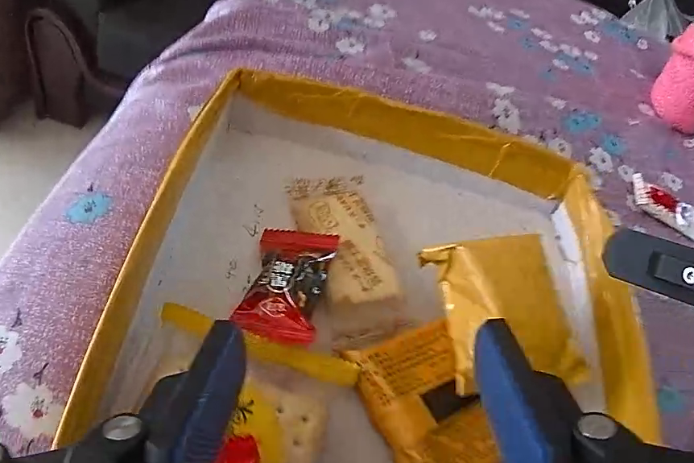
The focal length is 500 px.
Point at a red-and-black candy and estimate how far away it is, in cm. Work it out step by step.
Position in the image: (287, 290)
Edge pixels: (258, 275), (324, 293)
Size in pixels = sqrt((324 - 258)^2 + (293 - 275)^2) = 68 px
Real size ≈ 3.0 cm
Distance from the camera = focal length * real size / size in pixels = 500 * 3.0 / 68 = 22.1 cm
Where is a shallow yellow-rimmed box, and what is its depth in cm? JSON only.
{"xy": [384, 113], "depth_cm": 27.9}
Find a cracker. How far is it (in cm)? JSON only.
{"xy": [287, 431], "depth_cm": 16.4}
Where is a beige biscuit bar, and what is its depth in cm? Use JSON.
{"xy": [344, 254], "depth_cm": 23.5}
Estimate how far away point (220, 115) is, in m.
0.25
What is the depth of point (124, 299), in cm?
16.7
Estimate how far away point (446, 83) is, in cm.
34.7
